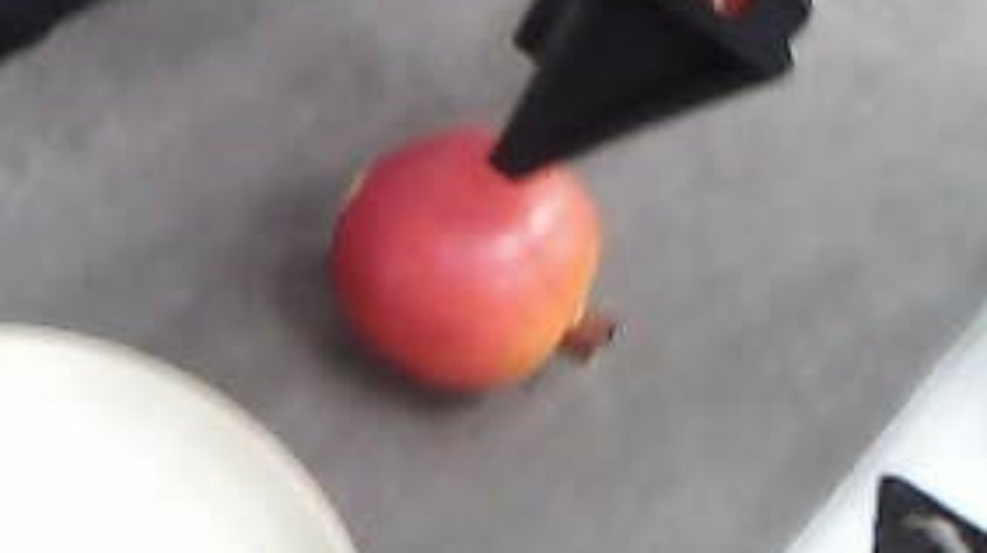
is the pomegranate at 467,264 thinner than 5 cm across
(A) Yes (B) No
B
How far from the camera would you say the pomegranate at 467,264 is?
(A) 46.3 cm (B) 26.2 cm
A
